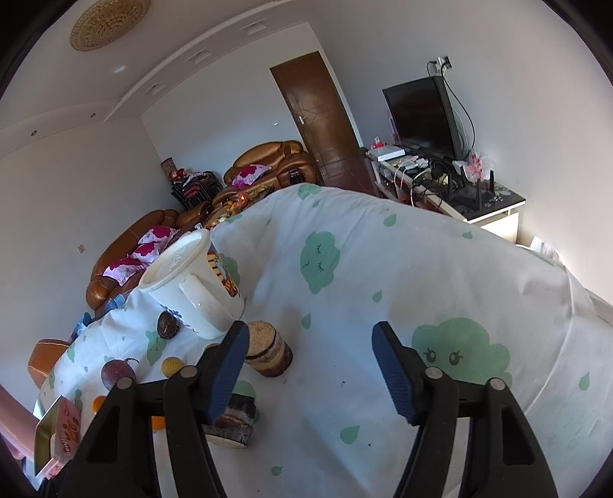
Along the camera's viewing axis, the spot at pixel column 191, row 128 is 340.1 cm out.
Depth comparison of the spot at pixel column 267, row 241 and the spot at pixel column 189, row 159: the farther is the spot at pixel column 189, row 159.
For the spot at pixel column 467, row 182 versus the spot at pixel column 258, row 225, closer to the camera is the spot at pixel column 258, row 225.
